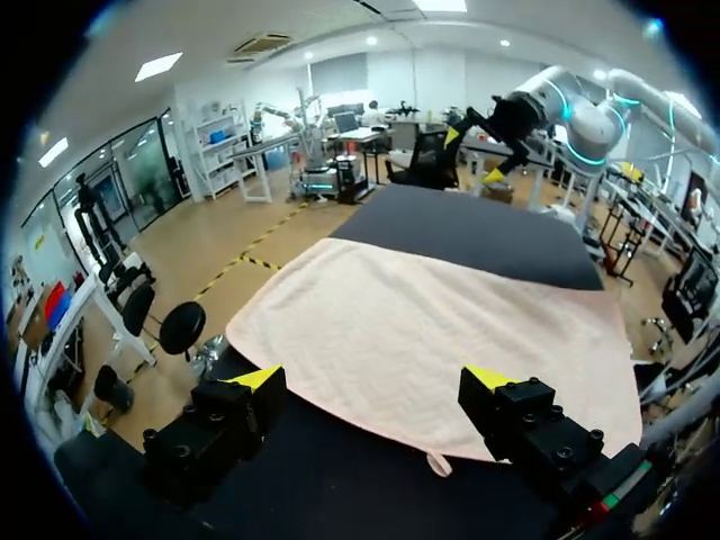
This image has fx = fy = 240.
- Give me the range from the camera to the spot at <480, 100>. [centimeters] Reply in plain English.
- The spot at <480, 100> appears at a camera distance of 252.4 centimeters.
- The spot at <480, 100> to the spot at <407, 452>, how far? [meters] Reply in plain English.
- Straight-line distance, the spot at <480, 100> to the spot at <407, 452>: 4.004 meters.
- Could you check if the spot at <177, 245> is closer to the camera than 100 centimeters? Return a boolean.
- false
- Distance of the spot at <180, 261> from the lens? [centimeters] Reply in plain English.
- The spot at <180, 261> lies at roughly 172.7 centimeters from the camera.
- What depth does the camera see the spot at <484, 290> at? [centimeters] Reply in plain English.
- The spot at <484, 290> lies at roughly 37.5 centimeters from the camera.
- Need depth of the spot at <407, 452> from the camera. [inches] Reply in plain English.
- The camera is separated from the spot at <407, 452> by 8.4 inches.
